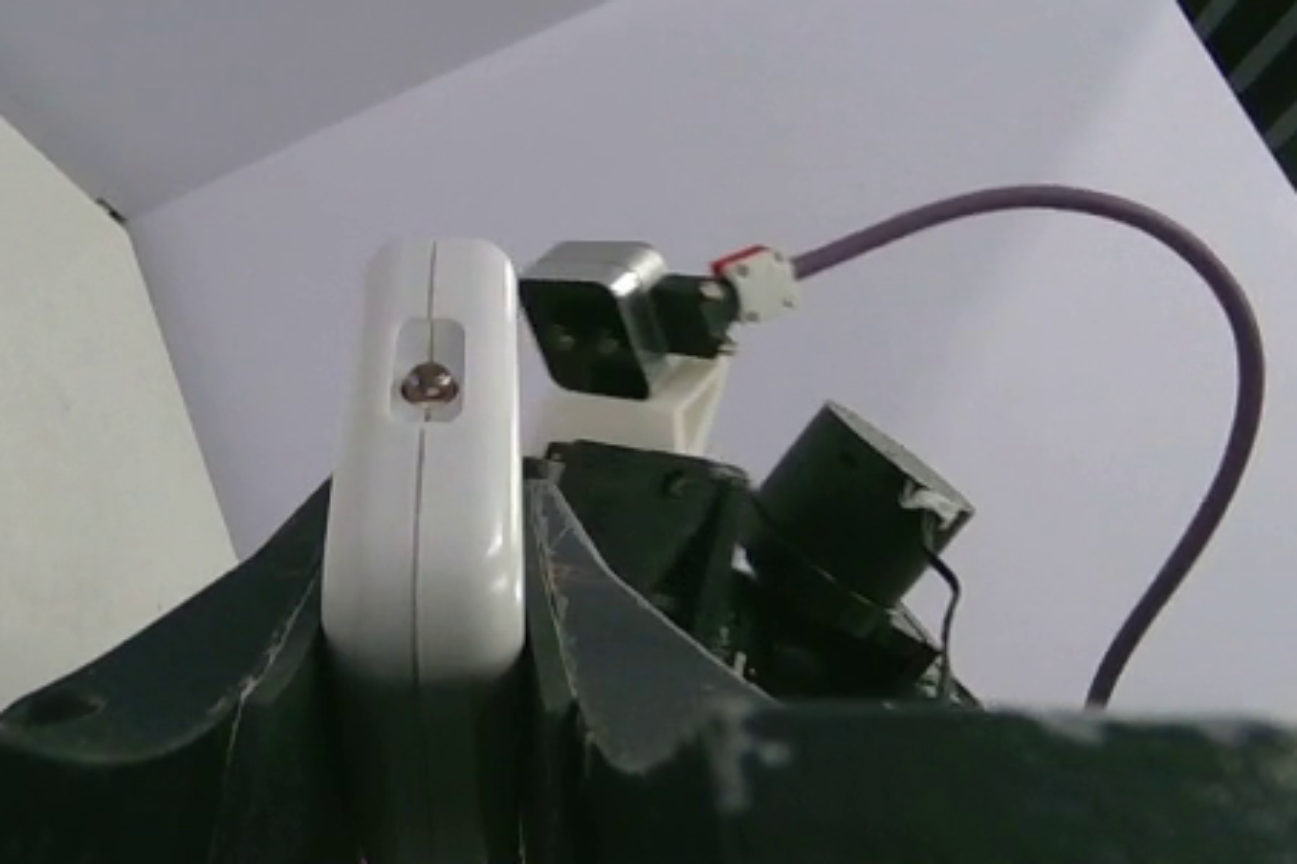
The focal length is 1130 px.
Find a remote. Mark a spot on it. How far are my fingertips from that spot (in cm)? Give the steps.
Where the fingertips would meet: at (446, 496), depth: about 14.9 cm
Remote: at (426, 495), depth: about 9.5 cm
Ahead = object depth - fingertip depth = 9.5 - 14.9 = -5.4 cm
Right of the fingertips: about 0.0 cm
Down from the fingertips: about -0.6 cm
Distance = sqrt(ahead^2 + right^2 + down^2) = sqrt((-5.4)^2 + 0.0^2 + (-0.6)^2) = 5.4 cm
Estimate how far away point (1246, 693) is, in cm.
78.7
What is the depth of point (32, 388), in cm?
65.7
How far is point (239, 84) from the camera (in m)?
0.937
